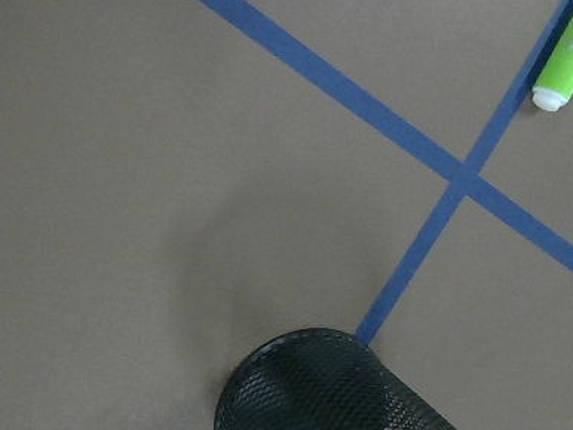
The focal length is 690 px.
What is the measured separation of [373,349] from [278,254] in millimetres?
67

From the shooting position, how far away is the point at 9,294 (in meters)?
0.25

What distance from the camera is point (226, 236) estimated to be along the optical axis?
0.27m

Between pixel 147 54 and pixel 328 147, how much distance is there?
81mm

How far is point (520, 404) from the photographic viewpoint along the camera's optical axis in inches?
13.68

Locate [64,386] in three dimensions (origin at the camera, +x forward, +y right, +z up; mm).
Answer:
(263, -86, -67)

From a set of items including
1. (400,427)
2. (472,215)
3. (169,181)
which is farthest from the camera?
(472,215)

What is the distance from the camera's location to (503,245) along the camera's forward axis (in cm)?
32.2

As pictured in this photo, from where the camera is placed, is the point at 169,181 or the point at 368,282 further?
the point at 368,282

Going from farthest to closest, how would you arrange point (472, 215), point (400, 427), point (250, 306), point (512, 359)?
point (512, 359)
point (472, 215)
point (250, 306)
point (400, 427)

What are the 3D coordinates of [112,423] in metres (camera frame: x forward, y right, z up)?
(0.273, -0.070, -0.084)

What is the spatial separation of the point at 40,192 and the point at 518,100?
0.20 metres

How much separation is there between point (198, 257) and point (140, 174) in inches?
1.59

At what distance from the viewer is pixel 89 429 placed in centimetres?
27.0

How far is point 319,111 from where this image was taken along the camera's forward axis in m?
0.28

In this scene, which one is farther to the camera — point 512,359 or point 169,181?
point 512,359

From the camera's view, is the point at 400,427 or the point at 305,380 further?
the point at 305,380

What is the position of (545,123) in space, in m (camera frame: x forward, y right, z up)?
(0.316, 0.116, 0.041)

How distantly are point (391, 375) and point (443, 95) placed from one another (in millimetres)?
118

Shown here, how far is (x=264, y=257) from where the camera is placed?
0.28 meters

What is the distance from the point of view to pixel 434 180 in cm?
30.1

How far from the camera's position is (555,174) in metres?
0.32
